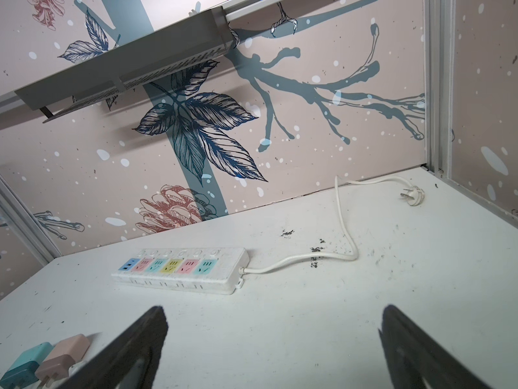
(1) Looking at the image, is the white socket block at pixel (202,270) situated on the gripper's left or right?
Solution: left
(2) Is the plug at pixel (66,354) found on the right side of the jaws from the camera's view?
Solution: nope
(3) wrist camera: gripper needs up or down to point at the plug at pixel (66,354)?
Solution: down
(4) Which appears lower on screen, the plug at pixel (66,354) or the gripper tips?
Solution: the plug at pixel (66,354)
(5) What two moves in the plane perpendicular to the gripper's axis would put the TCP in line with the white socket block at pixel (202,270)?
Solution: 0.120 m left / 0.198 m down
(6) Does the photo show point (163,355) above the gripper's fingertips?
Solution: nope
